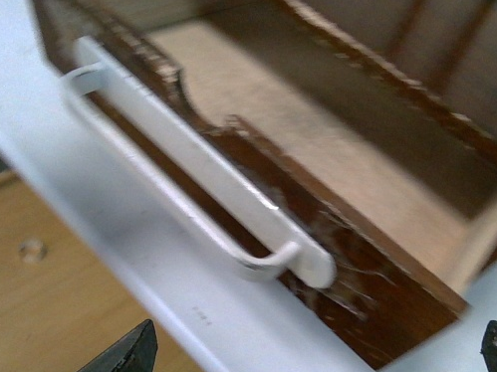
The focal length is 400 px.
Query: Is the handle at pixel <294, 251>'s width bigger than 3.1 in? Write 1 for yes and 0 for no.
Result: 0
